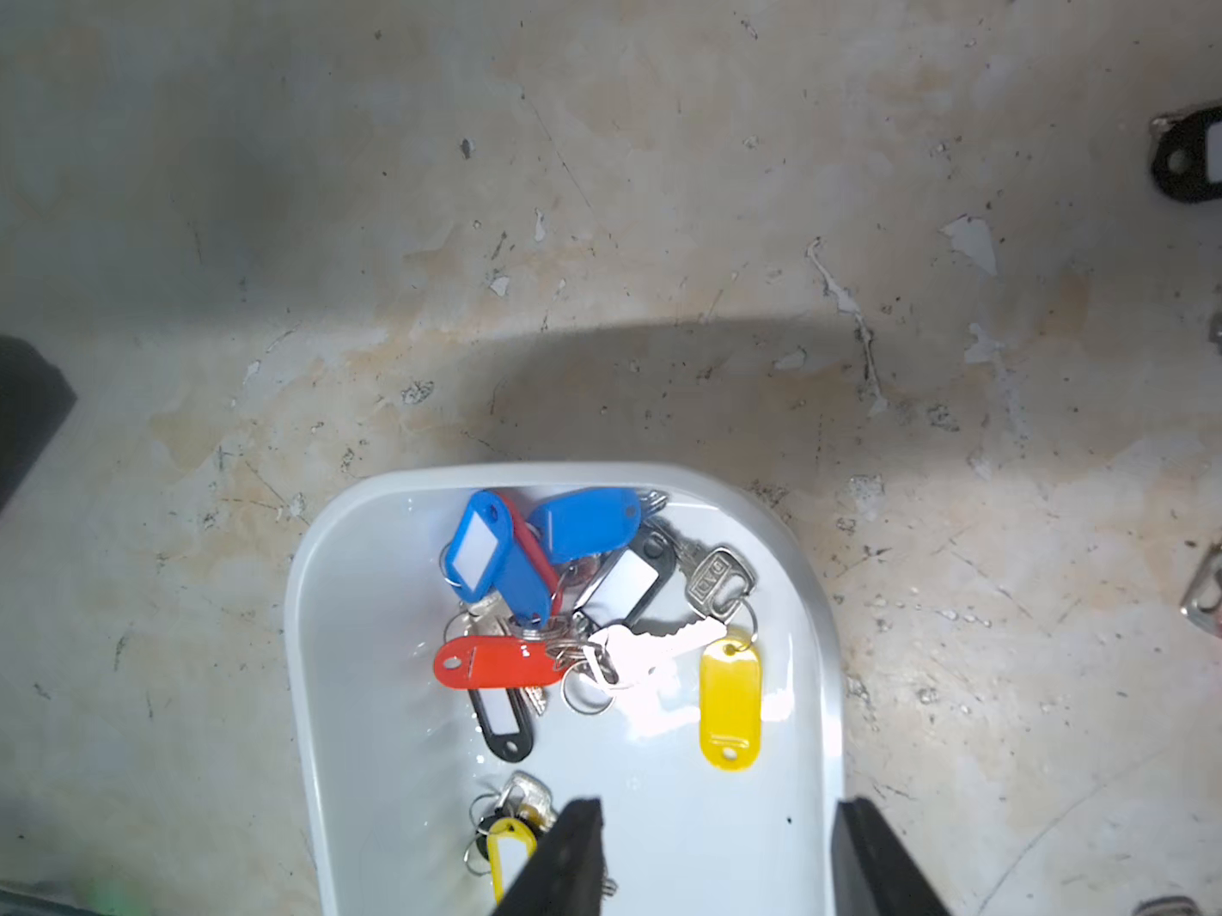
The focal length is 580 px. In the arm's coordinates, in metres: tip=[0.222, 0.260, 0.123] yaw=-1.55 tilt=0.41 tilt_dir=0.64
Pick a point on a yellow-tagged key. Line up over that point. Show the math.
Yellow-tagged key: pixel (730, 668)
Spot straight below the gripper: (776, 615)
Error right in the picture ≈ -0.015 m
Error up in the picture ≈ -0.019 m
Picture right, in the arm's axes = (cos(yaw), sin(yaw)) = (cos(-1.55), sin(-1.55)) = (0.021, -1.000)
Picture up, in the arm's axes = (-sin(yaw), cos(yaw)) = (1.000, 0.021)
Move = error right * picture right + error up * picture up = -0.015 * (0.021, -1.000) + (-0.019) * (1.000, 0.021) = (-0.019, 0.015) m
Goal = tip + move = (0.222, 0.260) + (-0.019, 0.015) = (0.203, 0.275) m
Length of the move = sqrt((-0.019)^2 + 0.015^2) = 0.024 m
Already lined up (within 0.02 m)? 0.024 >= 0.02, so no
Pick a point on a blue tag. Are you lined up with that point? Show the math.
Blue tag: pixel (586, 521)
Spot straight below the gripper: (776, 615)
Error right in the picture ≈ -0.066 m
Error up in the picture ≈ 0.030 m
Picture right, in the arm's axes = (cos(yaw), sin(yaw)) = (cos(-1.55), sin(-1.55)) = (0.021, -1.000)
Picture up, in the arm's axes = (-sin(yaw), cos(yaw)) = (1.000, 0.021)
Move = error right * picture right + error up * picture up = -0.066 * (0.021, -1.000) + 0.030 * (1.000, 0.021) = (0.029, 0.067) m
Goal = tip + move = (0.222, 0.260) + (0.029, 0.067) = (0.251, 0.327) m
Length of the move = sqrt(0.029^2 + 0.067^2) = 0.073 m
Lined up (within 0.02 m)? 0.073 >= 0.02, so no
